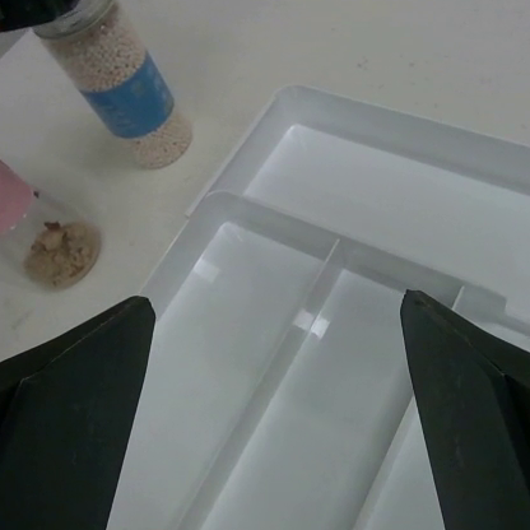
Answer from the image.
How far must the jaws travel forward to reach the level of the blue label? 9.3 inches
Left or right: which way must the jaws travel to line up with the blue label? Left
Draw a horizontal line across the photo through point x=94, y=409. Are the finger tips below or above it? Above
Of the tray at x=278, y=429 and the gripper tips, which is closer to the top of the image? The gripper tips
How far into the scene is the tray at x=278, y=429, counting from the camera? 11.7 inches
